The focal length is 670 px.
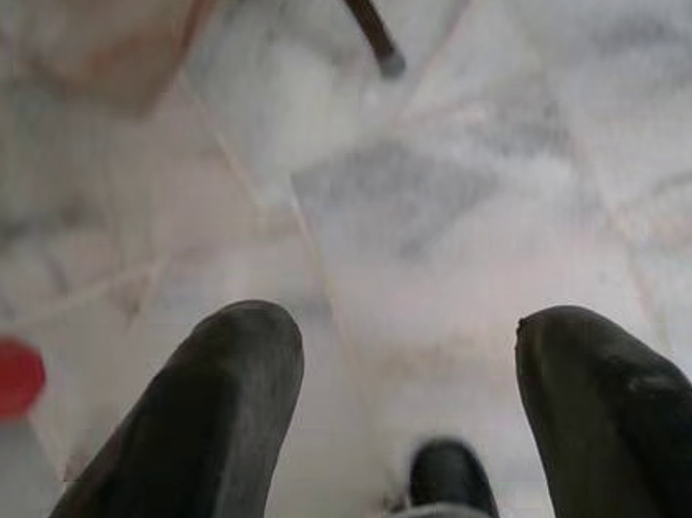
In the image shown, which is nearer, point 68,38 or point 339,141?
point 68,38

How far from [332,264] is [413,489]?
226 millimetres

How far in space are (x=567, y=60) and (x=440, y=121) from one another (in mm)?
135

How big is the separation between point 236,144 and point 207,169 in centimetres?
4.0

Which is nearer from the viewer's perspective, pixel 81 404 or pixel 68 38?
pixel 68 38

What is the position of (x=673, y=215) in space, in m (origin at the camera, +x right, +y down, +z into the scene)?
(0.305, -0.041, 0.608)

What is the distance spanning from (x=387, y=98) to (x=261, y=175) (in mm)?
148

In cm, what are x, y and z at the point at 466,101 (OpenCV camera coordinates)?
(11.8, -15.4, 65.4)

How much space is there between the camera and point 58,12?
13.85 inches

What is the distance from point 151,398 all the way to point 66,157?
75.7 centimetres

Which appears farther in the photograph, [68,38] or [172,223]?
[172,223]

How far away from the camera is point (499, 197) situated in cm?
63.6

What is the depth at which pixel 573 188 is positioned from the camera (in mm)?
625

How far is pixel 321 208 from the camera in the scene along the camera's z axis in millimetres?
669

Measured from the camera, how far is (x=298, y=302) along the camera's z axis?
0.66 meters

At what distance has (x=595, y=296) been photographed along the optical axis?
610 mm

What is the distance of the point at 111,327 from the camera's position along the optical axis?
704 millimetres

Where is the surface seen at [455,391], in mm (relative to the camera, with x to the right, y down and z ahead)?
(103, 125, 620)

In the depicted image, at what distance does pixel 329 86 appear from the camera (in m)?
0.68

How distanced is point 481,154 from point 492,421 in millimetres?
255

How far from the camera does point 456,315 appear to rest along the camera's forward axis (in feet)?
2.06
